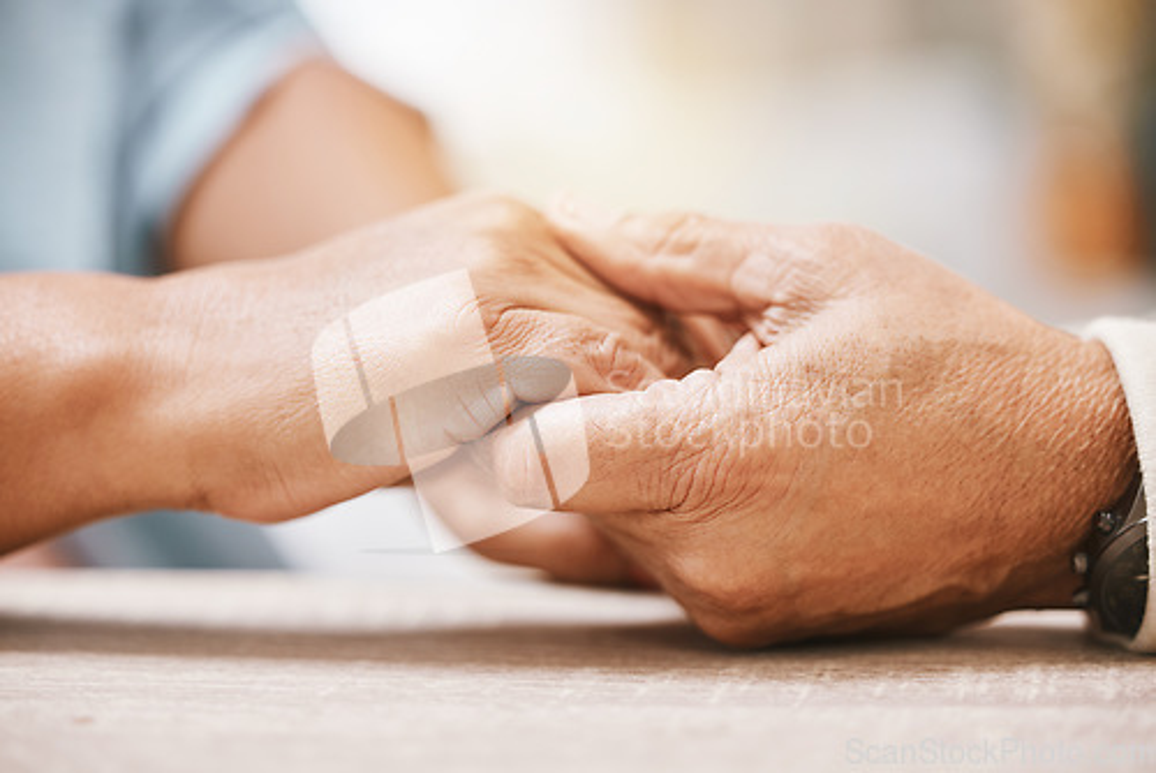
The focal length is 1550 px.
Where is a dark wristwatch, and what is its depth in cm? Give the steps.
Location: (1117, 568)
Endpoints: (1108, 639), (1138, 475)
Apparent size = √((1138 - 1108)² + (639 - 475)²) = 167 px
Physical size ≈ 3.9 cm
Depth = focal length × physical size / apparent size = 1550 × 3.9 / 167 = 36.2 cm
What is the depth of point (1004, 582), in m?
0.375
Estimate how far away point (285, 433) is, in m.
0.371
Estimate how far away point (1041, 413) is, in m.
0.369
